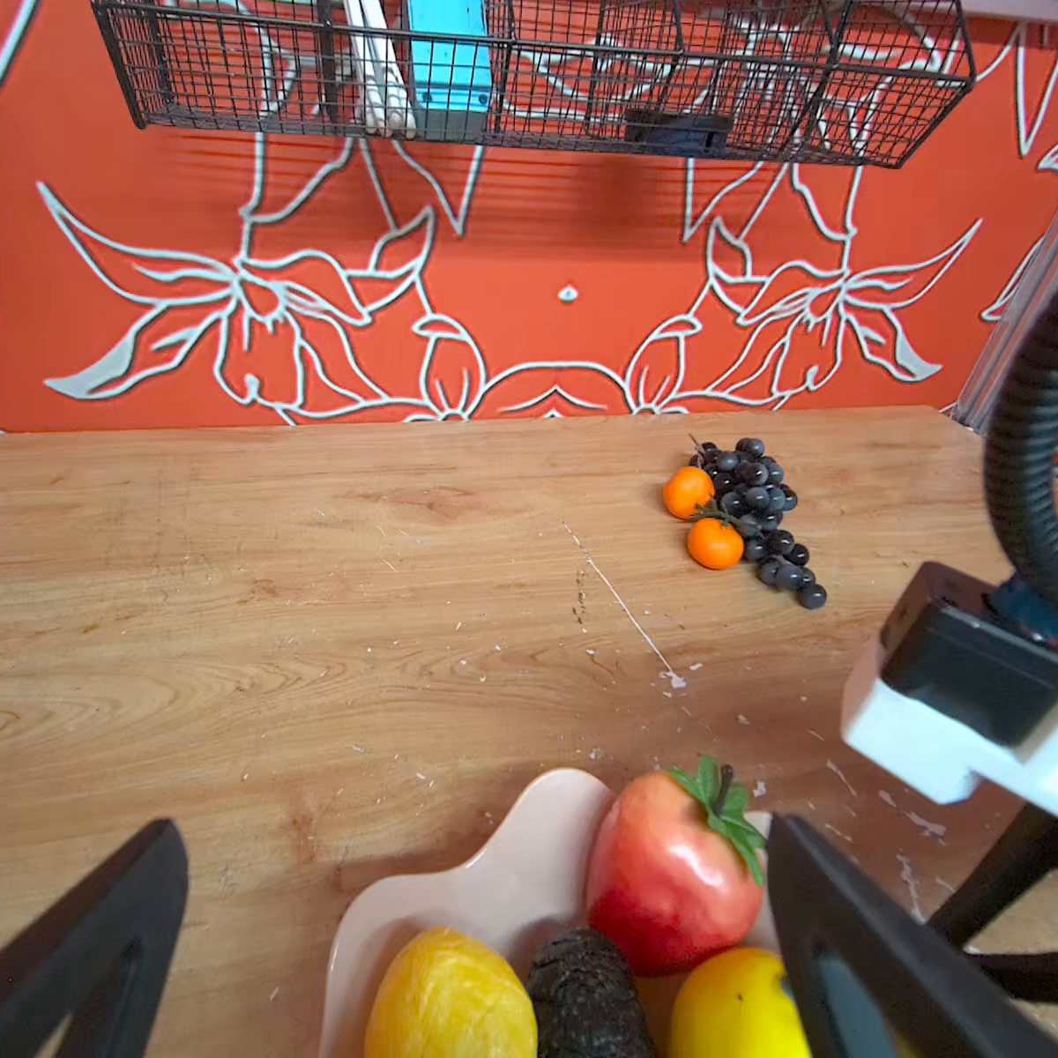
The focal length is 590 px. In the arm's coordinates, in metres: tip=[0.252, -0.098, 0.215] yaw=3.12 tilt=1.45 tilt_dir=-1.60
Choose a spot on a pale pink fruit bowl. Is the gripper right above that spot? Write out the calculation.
Pale pink fruit bowl: pixel (508, 897)
Spot straight below the gripper: below the image
Gap right in the image ≈ 0.028 m
Gap up in the image ≈ 0.072 m
Image right, in the arm's axes = (cos(yaw), sin(yaw)) = (cos(3.12), sin(3.12)) = (-1.000, 0.022)
Image up, in the arm's axes = (-sin(yaw), cos(yaw)) = (-0.022, -1.000)
Move = gap right × image right + gap up × image up = 0.028 × (-1.000, 0.022) + 0.072 × (-0.022, -1.000) = (-0.030, -0.071) m
Target = tip + move = (0.252, -0.098) + (-0.030, -0.071) = (0.222, -0.169) m
Length of the move = √((-0.030)² + (-0.071)²) = 0.077 m
Lined up (within 0.02 m)? 0.077 ≥ 0.02, so no
